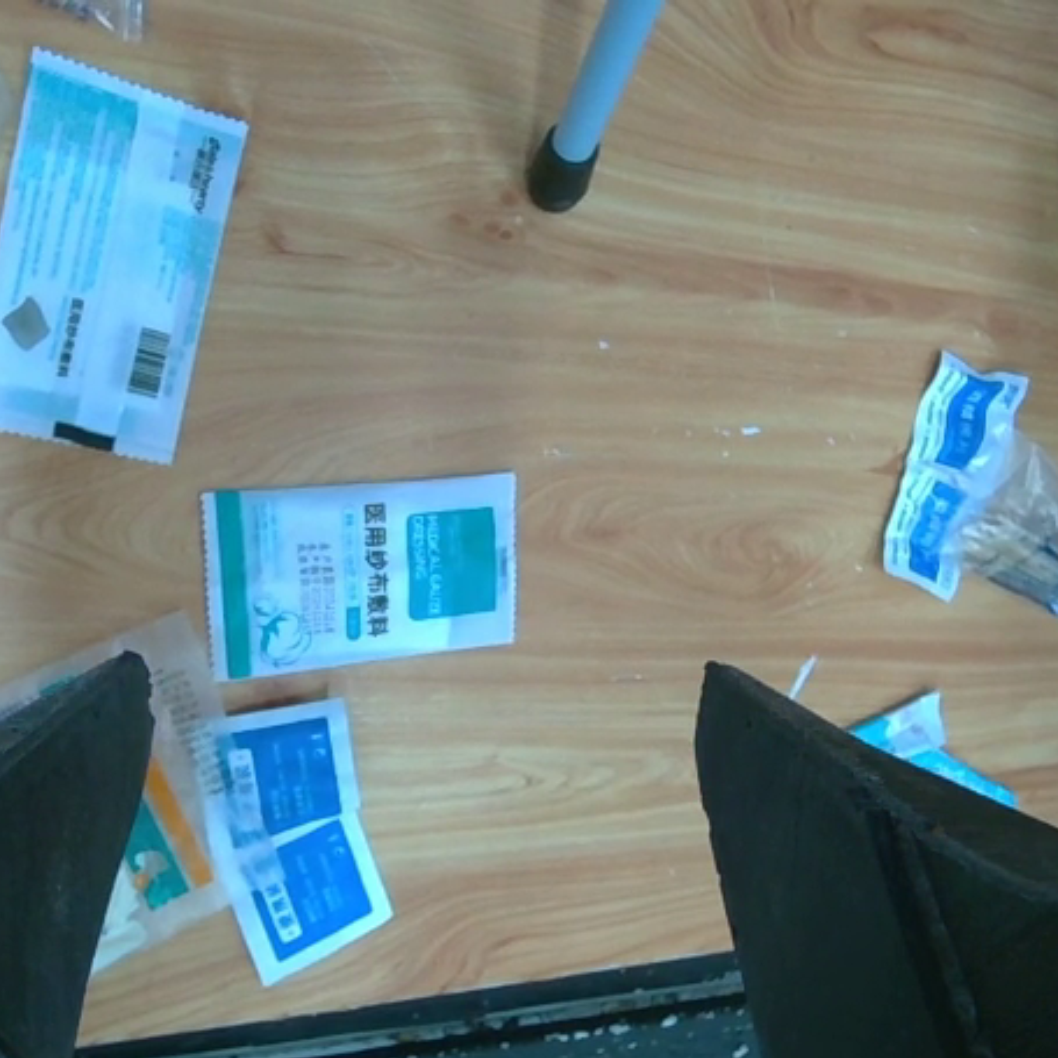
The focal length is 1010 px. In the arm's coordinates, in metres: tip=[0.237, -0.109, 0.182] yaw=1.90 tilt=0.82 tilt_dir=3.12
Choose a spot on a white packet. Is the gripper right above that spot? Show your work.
White packet: pixel (356, 570)
Spot straight below the gripper: (225, 554)
Error right in the image ≈ 0.041 m
Error up in the image ≈ -0.007 m
Image right, in the arm's axes = (cos(yaw), sin(yaw)) = (cos(1.90), sin(1.90)) = (-0.323, 0.946)
Image up, in the arm's axes = (-sin(yaw), cos(yaw)) = (-0.946, -0.323)
Move = error right · image right + error up · image up = 0.041 · (-0.323, 0.946) + (-0.007) · (-0.946, -0.323) = (-0.007, 0.041) m
New position = tip + move = (0.237, -0.109) + (-0.007, 0.041) = (0.230, -0.068) m
Length of the move = √((-0.007)² + 0.041²) = 0.042 m
Lined up (within 0.02 m)? 0.042 ≥ 0.02, so no
